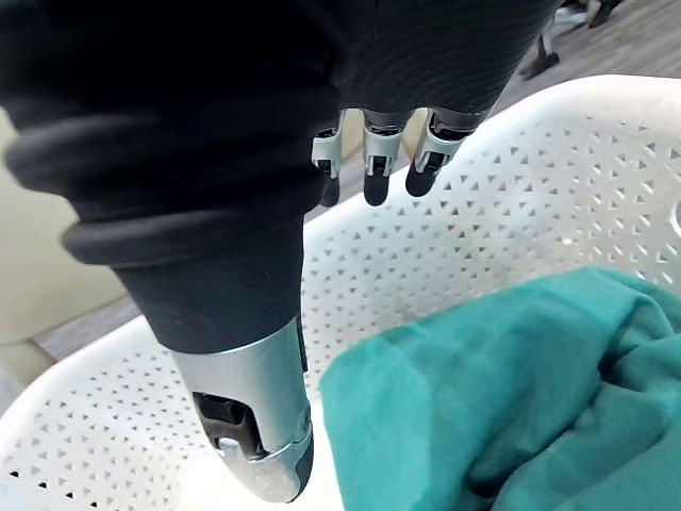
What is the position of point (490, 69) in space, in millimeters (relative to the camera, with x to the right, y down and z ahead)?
(33, -42, 67)

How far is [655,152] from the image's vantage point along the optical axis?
0.145m

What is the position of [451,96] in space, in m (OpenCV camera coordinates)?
(0.028, -0.040, 0.075)

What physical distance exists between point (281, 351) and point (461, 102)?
73 mm

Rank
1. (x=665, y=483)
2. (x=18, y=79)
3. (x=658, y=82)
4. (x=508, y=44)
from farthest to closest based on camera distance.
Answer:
(x=658, y=82), (x=665, y=483), (x=508, y=44), (x=18, y=79)

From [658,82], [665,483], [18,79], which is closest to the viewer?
[18,79]

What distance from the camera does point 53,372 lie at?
0.623 ft

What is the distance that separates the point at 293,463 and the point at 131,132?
8.6 cm

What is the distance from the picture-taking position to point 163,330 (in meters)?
0.063

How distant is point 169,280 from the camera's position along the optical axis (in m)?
0.056

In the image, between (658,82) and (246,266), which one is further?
(658,82)

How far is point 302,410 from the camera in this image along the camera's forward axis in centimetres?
8.4

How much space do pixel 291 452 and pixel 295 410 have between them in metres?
0.014

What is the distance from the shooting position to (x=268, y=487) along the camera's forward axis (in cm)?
9.0

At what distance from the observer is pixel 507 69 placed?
0.071m

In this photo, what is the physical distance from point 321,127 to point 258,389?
0.182ft

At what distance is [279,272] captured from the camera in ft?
0.203

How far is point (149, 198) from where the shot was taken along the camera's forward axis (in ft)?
0.156

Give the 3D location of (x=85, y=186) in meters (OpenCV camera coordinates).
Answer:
(-0.036, -0.012, 0.047)

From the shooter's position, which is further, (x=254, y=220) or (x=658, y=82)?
(x=658, y=82)

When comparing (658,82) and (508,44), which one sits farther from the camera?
(658,82)

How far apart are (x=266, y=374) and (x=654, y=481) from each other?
0.123m
